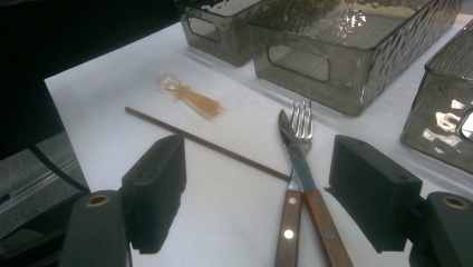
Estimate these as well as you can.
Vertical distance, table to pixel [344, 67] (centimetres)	5.7
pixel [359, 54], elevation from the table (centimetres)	7.2
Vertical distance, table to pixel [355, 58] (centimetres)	6.8
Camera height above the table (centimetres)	18.4
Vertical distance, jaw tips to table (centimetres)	10.0
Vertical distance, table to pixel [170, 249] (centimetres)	0.0
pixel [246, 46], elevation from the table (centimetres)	2.5
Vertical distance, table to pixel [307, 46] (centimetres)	6.7
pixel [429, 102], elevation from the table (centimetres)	5.3
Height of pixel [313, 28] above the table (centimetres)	1.6
